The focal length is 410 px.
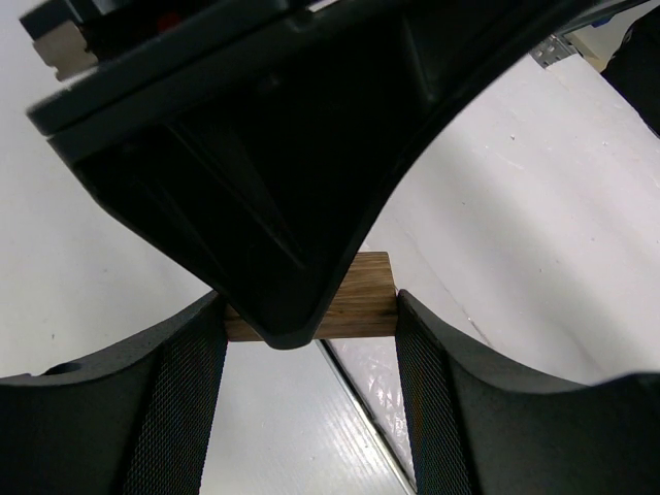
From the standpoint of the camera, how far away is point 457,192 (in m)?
0.488

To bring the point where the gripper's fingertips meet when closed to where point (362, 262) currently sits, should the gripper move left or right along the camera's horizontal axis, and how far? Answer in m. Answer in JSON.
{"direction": "right", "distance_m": 0.019}

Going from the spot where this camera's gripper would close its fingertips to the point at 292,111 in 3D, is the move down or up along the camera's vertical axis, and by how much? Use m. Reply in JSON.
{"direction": "up", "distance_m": 0.042}

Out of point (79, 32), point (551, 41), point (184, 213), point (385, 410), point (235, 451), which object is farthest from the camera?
point (551, 41)

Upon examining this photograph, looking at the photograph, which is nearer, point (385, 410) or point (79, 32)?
point (79, 32)

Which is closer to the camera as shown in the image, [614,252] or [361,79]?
[361,79]

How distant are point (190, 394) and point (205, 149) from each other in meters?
0.064

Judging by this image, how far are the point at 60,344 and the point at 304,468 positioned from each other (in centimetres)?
23.2

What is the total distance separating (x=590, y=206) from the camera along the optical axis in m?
0.516

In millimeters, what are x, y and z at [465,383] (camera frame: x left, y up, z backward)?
(-25, -24, -72)

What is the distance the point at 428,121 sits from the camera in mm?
67

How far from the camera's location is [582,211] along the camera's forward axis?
0.511 meters

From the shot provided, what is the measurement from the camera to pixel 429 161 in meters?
0.499

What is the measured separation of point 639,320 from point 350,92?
542 millimetres

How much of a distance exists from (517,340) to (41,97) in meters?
0.569

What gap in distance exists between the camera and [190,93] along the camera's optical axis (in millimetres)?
61

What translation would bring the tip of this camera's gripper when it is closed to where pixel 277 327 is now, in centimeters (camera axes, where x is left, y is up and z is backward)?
(0.8, -0.4, 3.6)

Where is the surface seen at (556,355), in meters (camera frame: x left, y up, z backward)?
(-0.243, -0.112, -0.427)

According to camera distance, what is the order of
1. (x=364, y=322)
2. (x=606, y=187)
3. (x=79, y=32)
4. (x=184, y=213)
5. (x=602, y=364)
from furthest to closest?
(x=606, y=187)
(x=602, y=364)
(x=364, y=322)
(x=184, y=213)
(x=79, y=32)

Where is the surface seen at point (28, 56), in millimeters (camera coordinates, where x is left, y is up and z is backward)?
(333, 215, -443)

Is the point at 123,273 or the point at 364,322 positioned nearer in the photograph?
the point at 364,322

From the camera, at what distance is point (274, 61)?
60mm

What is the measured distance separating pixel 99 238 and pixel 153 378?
350 mm

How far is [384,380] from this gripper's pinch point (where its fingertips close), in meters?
0.256

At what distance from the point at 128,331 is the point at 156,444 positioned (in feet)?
1.001

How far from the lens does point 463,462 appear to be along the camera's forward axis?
0.073 m

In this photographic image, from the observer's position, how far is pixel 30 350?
0.333m
